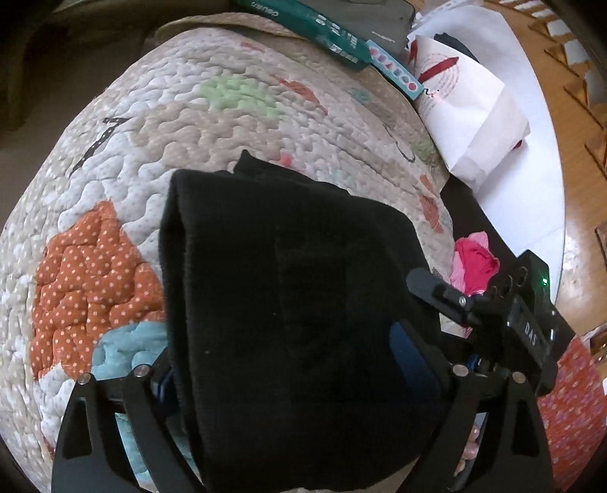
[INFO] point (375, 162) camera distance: 0.319 m
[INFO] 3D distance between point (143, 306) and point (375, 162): 0.337 m
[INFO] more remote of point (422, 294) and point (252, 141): Point (252, 141)
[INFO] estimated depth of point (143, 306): 0.091 m
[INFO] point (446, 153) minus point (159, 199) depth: 0.386 m
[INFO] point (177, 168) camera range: 0.126 m
